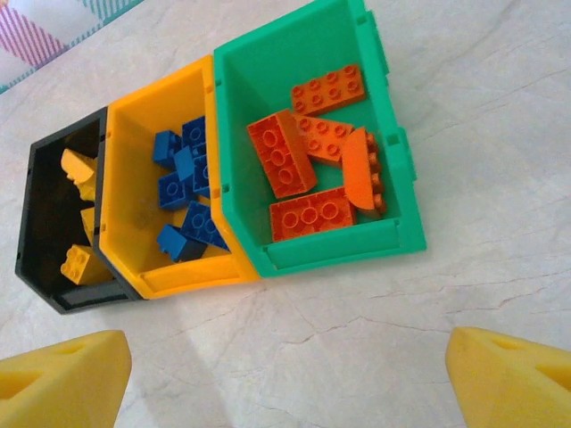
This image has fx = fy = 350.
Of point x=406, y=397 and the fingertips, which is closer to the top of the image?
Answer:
the fingertips
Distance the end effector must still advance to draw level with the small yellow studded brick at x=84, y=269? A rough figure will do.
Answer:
~9in
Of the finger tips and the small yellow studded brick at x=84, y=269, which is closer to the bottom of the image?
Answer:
the finger tips
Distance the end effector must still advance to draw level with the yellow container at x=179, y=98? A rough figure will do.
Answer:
~10in
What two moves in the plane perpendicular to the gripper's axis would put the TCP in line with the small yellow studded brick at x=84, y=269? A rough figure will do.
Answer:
8in left, then 5in down
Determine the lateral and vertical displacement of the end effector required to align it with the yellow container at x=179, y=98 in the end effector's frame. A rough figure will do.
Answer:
4in left, then 1in up
